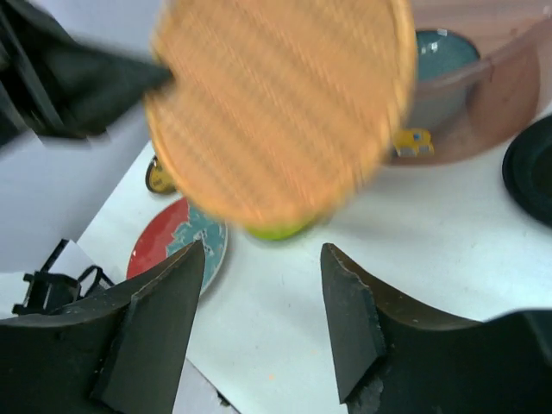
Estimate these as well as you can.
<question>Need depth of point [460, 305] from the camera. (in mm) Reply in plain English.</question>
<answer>From where the picture was taken, point [460, 305] is about 330 millimetres away.</answer>
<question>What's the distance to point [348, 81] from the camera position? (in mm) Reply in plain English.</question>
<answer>In this image, the depth of point [348, 81] is roughly 162 millimetres.</answer>
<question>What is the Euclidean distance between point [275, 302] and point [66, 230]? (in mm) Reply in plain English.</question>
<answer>In the real scene, point [275, 302] and point [66, 230] are separated by 620 millimetres, point to point.</answer>
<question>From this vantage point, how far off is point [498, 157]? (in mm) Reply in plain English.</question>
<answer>The distance between the lens and point [498, 157] is 380 millimetres.</answer>
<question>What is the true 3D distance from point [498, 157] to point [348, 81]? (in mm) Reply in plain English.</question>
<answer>A string stretched from point [498, 157] to point [348, 81] would measure 308 millimetres.</answer>
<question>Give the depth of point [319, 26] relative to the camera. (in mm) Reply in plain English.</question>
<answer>The z-distance from the camera to point [319, 26] is 172 millimetres.</answer>
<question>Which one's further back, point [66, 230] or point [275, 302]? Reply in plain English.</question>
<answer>Comparing point [66, 230] with point [275, 302], the object at greater depth is point [66, 230].</answer>
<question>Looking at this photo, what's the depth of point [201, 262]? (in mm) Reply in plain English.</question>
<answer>The distance between the camera and point [201, 262] comes out to 142 millimetres.</answer>
